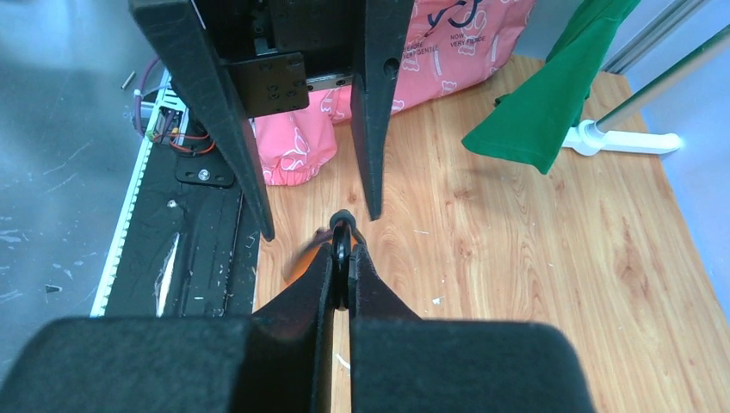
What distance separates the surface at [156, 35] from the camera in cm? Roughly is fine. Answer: 14 cm
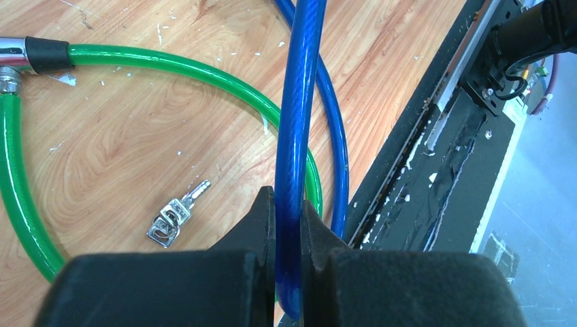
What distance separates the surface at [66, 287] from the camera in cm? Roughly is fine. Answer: 3 cm
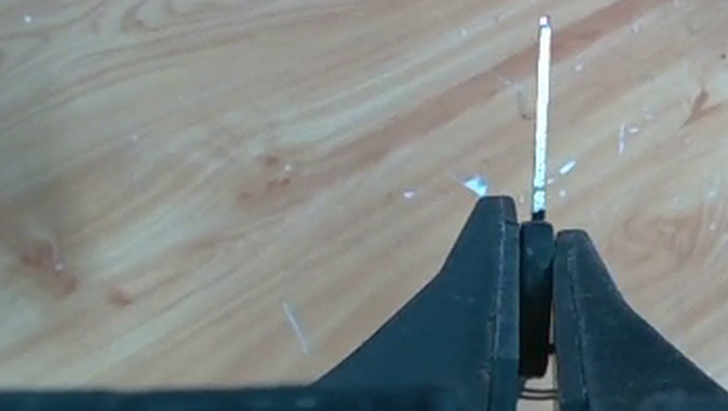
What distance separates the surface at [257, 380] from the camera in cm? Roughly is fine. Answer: 35 cm
